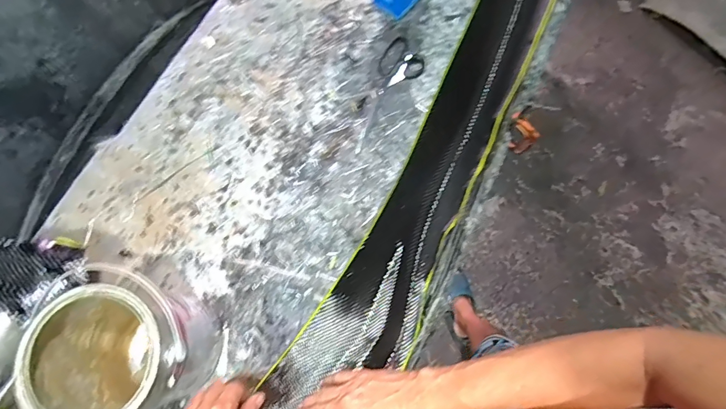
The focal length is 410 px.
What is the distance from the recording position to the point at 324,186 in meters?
0.73

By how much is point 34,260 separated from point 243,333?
1.018 feet

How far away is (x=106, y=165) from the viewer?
2.450ft

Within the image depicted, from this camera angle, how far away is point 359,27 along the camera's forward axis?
2.679ft

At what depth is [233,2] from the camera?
83.9 centimetres

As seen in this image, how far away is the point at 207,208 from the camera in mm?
732

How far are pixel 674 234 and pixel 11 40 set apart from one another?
2174 millimetres

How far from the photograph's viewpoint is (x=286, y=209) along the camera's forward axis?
2.381 feet

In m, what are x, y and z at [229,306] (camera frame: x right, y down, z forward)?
(-0.222, 0.169, 0.680)

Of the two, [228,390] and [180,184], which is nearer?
[228,390]

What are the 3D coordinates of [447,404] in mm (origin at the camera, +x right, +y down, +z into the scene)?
(86, 202, 414)

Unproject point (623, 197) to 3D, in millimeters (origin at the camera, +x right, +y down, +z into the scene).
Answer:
(961, -26, 1512)

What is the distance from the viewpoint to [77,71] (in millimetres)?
1270

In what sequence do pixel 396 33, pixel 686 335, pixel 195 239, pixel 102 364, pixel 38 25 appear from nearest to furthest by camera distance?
pixel 686 335 → pixel 102 364 → pixel 195 239 → pixel 396 33 → pixel 38 25

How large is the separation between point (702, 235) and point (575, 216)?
0.43 metres

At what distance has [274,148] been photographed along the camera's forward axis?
75.4 cm

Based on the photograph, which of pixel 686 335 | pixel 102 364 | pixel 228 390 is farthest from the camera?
pixel 102 364

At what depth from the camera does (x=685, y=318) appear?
137.8cm

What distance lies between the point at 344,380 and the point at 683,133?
69.15 inches

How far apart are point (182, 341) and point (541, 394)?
1.319 ft

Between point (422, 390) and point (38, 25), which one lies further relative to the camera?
point (38, 25)

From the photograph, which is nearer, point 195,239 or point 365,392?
point 365,392

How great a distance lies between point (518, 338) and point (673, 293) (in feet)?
1.84
